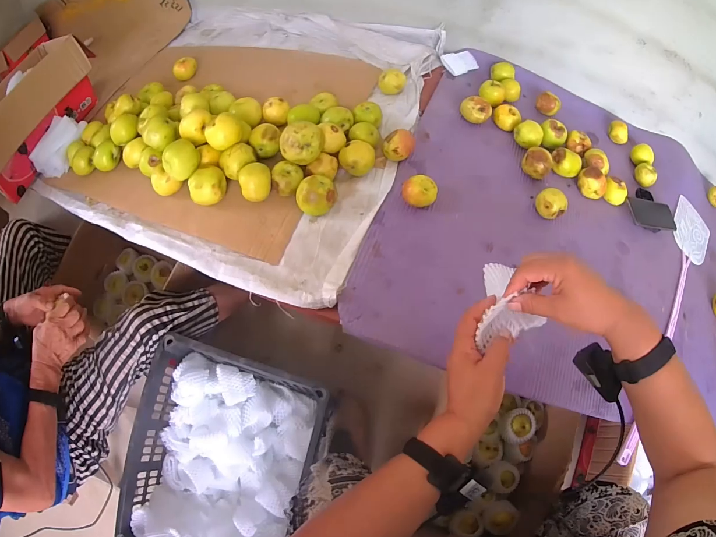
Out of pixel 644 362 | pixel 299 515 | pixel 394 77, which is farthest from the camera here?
pixel 394 77

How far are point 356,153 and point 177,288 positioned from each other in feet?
1.57

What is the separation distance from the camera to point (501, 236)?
573mm

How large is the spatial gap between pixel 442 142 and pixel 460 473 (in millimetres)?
579

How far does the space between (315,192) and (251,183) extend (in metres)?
0.11

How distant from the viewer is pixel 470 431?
32.2cm

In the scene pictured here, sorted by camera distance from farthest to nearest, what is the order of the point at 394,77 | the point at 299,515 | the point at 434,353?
1. the point at 394,77
2. the point at 434,353
3. the point at 299,515

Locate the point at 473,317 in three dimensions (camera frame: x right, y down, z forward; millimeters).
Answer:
(124, 53, 371)

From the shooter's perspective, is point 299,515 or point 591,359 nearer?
point 591,359

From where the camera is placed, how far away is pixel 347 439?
2.472 ft

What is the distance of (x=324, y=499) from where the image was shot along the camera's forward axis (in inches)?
14.13

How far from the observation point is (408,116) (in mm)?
700

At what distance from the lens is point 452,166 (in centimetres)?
62.4

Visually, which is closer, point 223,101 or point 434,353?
point 434,353

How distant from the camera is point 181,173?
535 mm

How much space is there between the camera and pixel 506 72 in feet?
2.43

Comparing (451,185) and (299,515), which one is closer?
(299,515)

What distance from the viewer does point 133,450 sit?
0.52 metres

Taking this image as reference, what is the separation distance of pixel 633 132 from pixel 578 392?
31.23 inches

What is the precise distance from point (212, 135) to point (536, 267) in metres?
0.53

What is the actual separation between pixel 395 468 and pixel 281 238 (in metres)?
0.39

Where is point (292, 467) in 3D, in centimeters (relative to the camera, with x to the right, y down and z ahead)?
(-14.3, 40.6, 64.9)

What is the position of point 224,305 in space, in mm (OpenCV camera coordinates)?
(-298, 80, 752)
